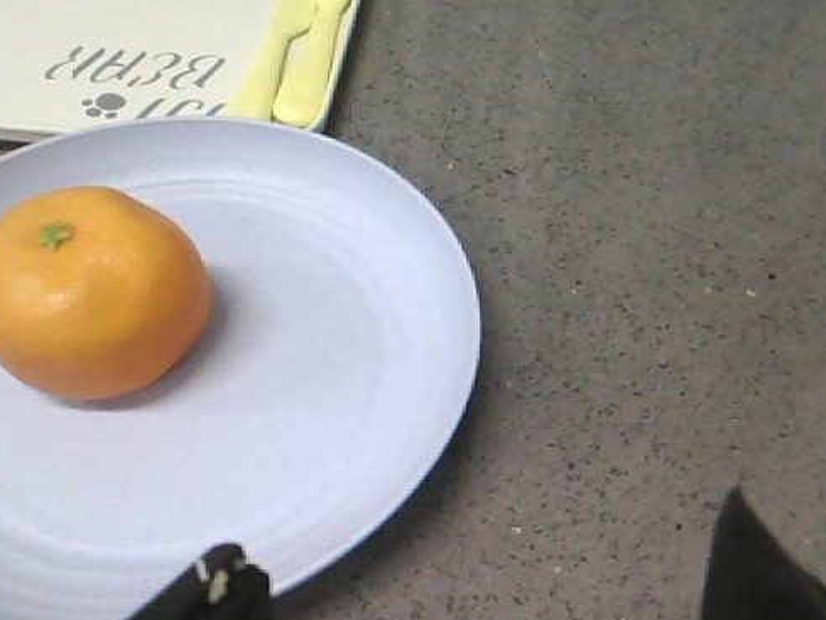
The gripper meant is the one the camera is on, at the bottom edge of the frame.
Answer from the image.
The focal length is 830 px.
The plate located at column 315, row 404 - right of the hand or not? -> No
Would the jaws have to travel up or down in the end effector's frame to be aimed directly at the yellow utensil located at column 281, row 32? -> Up
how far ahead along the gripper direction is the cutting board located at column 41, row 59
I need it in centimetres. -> 34.5 centimetres
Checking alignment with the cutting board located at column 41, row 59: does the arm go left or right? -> Left
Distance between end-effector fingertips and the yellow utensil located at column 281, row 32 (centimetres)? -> 39.1 centimetres
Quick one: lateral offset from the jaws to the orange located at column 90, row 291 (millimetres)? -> 122 millimetres left
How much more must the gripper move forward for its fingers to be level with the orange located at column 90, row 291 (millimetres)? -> 155 millimetres
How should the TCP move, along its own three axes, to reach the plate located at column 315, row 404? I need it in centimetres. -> 5.9 centimetres left, 4.6 centimetres down, 17.7 centimetres forward
